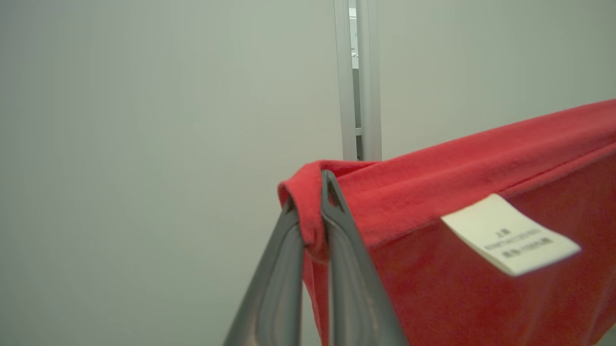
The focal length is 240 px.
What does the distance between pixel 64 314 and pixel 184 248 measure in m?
0.227

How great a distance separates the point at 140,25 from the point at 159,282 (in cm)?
42.4

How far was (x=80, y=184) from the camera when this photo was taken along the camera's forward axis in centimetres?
36.3

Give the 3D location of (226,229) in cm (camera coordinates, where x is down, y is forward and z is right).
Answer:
(11.3, 41.1, -14.1)

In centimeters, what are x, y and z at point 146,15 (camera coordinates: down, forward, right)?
(-23.4, 35.1, -25.1)

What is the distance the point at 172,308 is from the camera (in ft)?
1.305

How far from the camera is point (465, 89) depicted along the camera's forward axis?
1.577 feet

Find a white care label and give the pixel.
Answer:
(509,235)

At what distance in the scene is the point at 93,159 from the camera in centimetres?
36.5

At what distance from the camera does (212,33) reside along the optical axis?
1.270 feet

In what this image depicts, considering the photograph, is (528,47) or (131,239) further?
(528,47)

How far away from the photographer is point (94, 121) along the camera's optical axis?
1.176ft

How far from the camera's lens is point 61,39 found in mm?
326

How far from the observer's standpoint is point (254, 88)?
0.409 metres

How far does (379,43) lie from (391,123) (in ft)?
0.511

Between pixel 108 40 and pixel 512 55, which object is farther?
pixel 512 55

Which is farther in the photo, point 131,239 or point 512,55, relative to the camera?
point 512,55

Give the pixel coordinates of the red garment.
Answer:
(433, 192)

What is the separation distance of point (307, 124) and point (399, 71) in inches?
8.40
